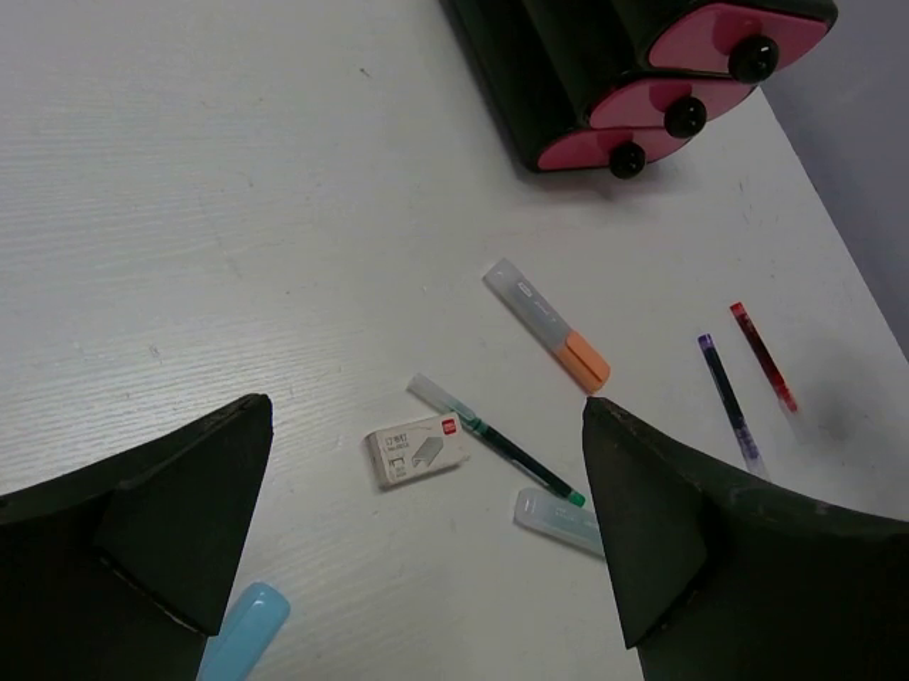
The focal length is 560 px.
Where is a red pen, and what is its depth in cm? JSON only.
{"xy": [746, 325], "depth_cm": 52.4}
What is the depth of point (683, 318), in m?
0.490
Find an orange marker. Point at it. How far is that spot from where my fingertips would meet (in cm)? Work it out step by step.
Where the fingertips would meet: at (423, 408), depth ≈ 14.9 cm
Orange marker: at (509, 284), depth ≈ 39.7 cm
Forward = object depth − fingertip depth = 39.7 − 14.9 = 24.8 cm
Right of the fingertips ≈ 5.2 cm
Down from the fingertips ≈ -6.0 cm
Straight-line distance = √(forward² + right² + down²) = √(24.8² + 5.2² + (-6.0)²) = 26.0 cm
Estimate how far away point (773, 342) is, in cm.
54.0
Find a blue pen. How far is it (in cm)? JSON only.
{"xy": [736, 419], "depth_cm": 47.0}
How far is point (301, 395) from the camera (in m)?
0.312
